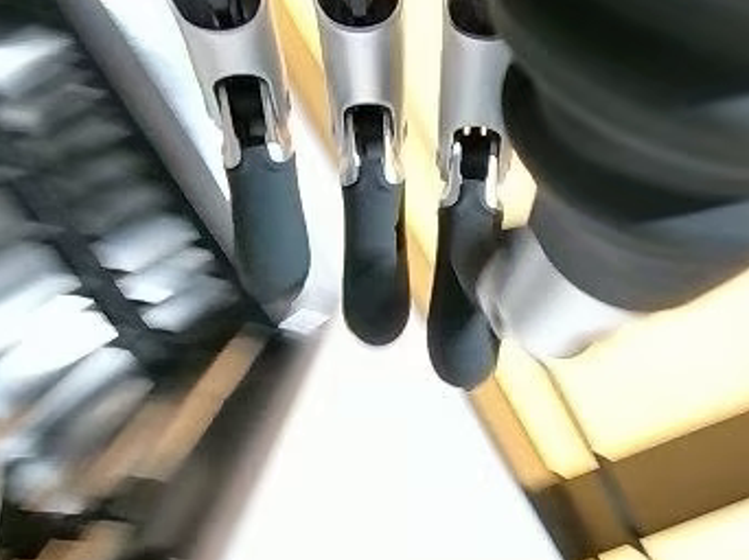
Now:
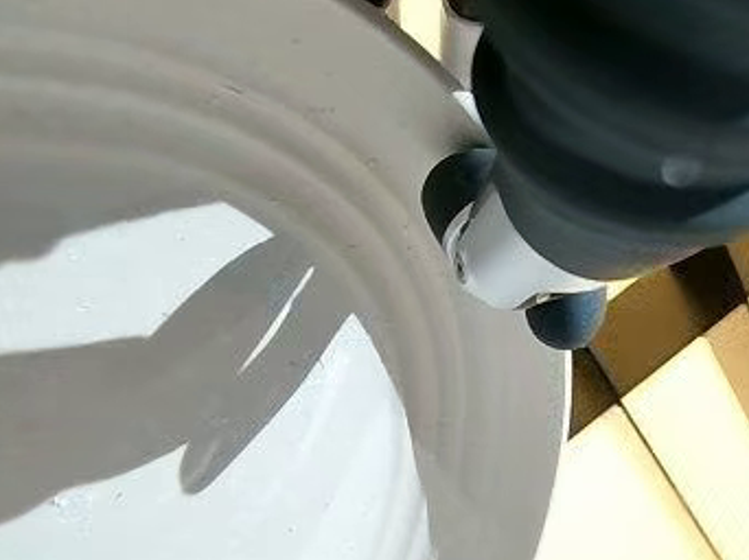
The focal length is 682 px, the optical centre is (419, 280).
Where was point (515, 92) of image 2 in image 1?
on the gripper
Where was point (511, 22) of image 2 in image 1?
on the gripper
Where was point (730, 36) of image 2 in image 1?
on the gripper
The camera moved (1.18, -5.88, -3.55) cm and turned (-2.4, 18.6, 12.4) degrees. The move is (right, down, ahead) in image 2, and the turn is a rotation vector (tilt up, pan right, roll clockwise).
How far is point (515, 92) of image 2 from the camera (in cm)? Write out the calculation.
Match in image 1: it moves with the camera, so can't triangulate
Depth ≈ 6.6 cm
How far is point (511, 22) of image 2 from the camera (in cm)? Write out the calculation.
Match in image 1: it moves with the camera, so can't triangulate
Depth ≈ 5.9 cm
